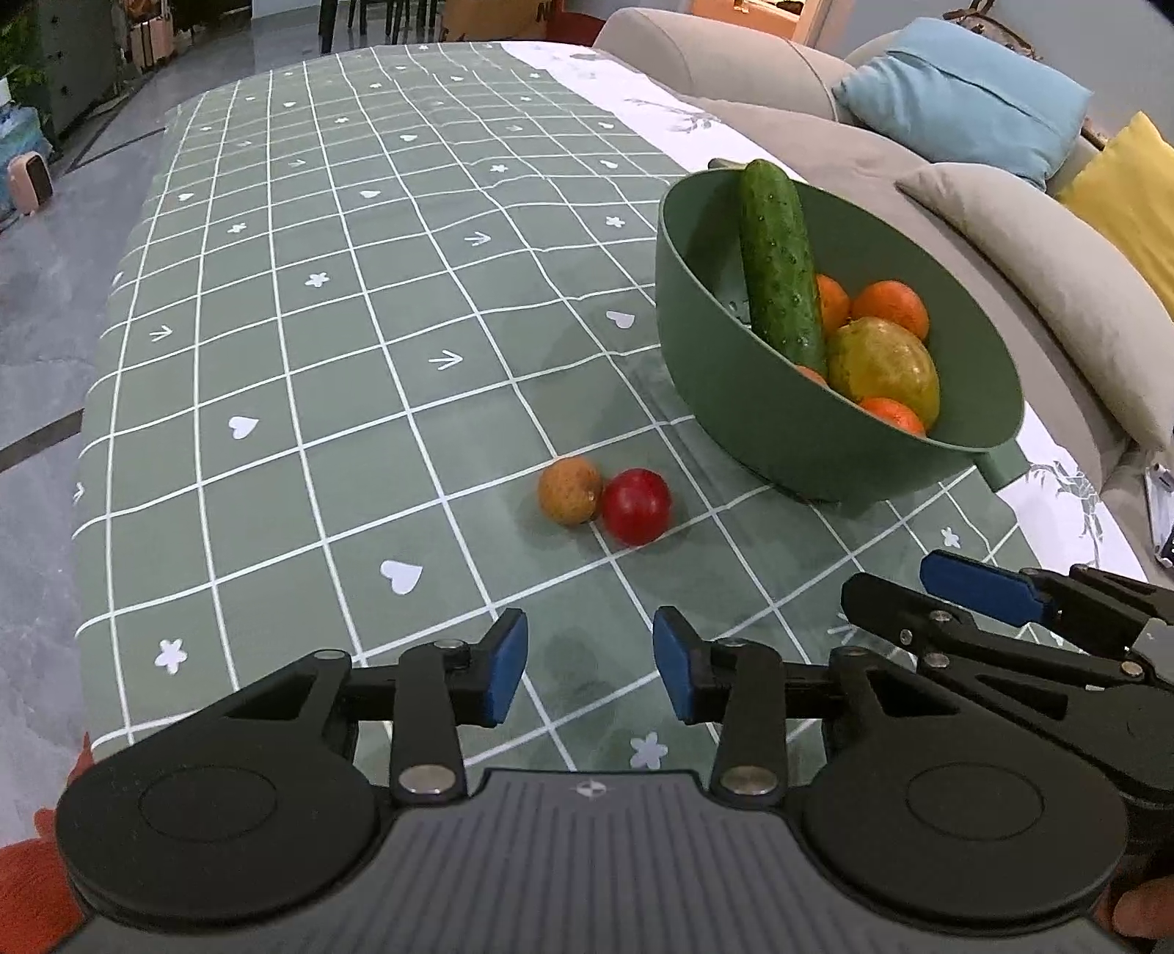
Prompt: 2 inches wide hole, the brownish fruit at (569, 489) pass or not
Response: yep

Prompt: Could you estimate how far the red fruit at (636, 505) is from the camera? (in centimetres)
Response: Roughly 19.7 centimetres.

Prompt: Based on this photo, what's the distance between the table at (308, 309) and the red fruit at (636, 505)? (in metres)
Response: That's roughly 0.201 metres.

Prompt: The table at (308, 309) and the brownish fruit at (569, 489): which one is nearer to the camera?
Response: The brownish fruit sits closer.

